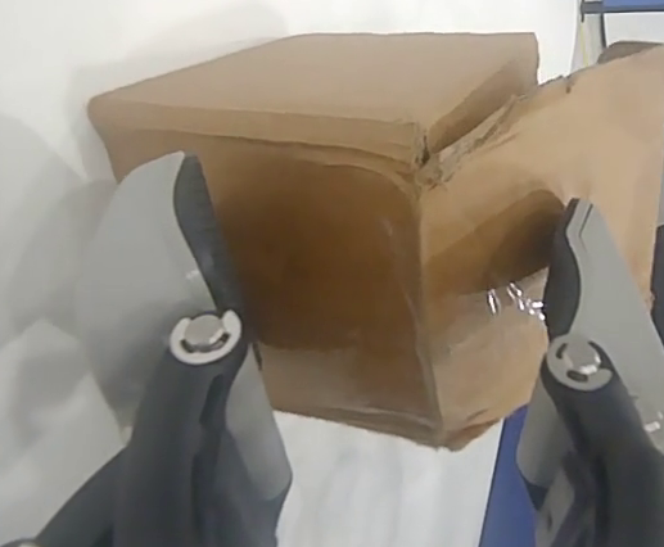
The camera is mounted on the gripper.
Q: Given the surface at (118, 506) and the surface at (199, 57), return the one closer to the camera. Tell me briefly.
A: Closer: the surface at (118, 506)
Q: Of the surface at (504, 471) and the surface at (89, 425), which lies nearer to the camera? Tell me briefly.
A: The surface at (89, 425) is in front.
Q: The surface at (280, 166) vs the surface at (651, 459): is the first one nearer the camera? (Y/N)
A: N
